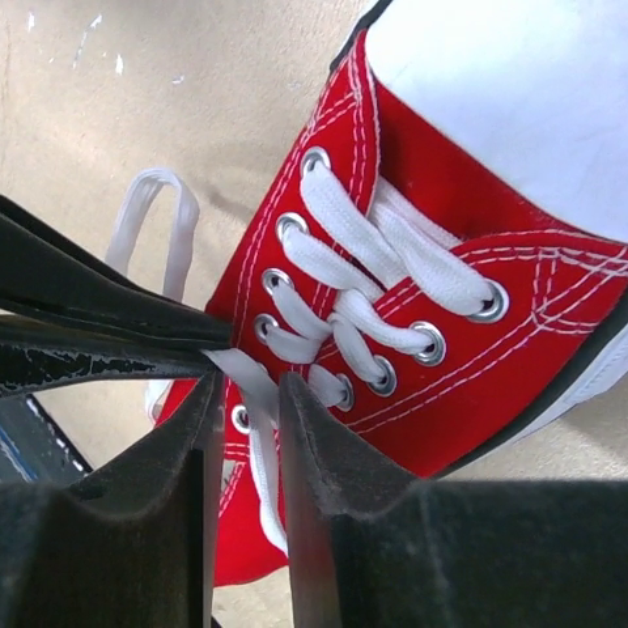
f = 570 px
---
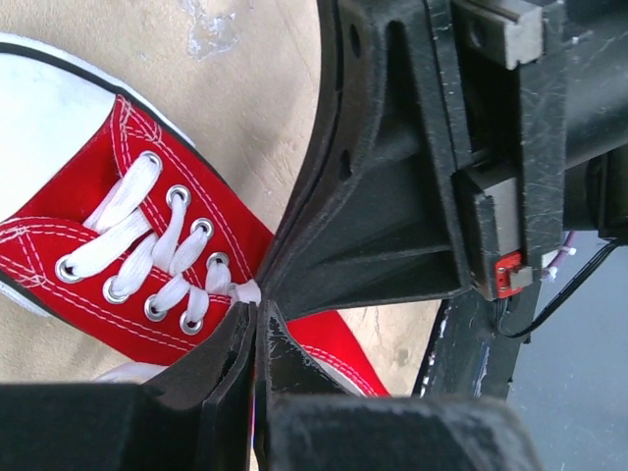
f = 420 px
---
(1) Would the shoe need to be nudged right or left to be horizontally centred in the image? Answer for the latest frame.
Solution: Right.
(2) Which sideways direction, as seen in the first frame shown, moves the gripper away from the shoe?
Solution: Left.
